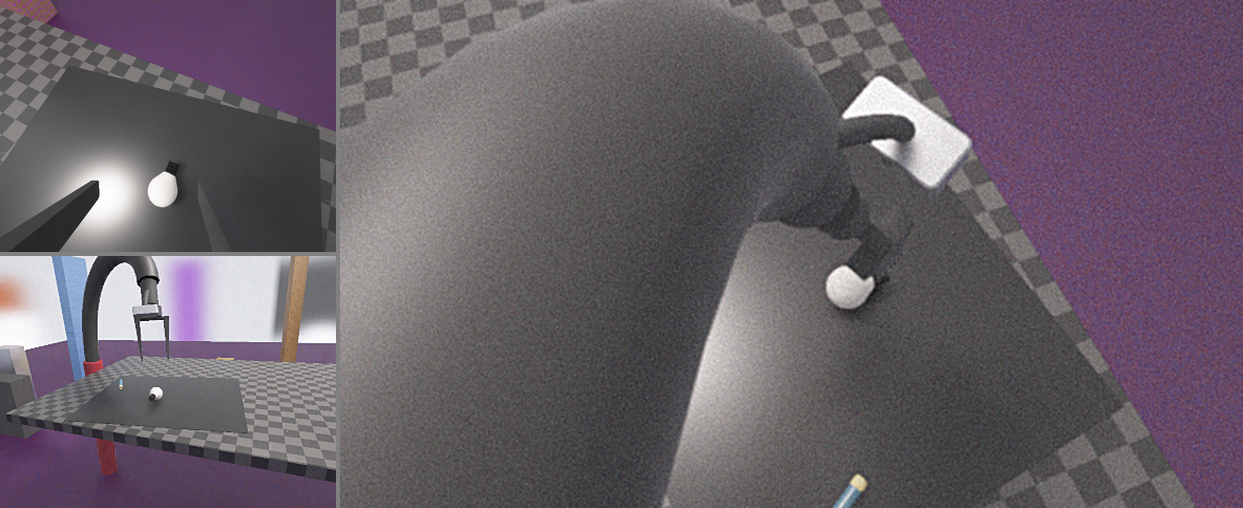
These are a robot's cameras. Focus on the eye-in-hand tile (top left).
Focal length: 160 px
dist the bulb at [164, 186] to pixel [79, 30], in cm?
147.4
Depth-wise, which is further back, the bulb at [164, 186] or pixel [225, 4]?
pixel [225, 4]
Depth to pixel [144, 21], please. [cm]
123.2
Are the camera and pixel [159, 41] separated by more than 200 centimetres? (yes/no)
No
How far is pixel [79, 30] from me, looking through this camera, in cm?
121.6
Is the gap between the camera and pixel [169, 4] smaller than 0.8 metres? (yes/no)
No
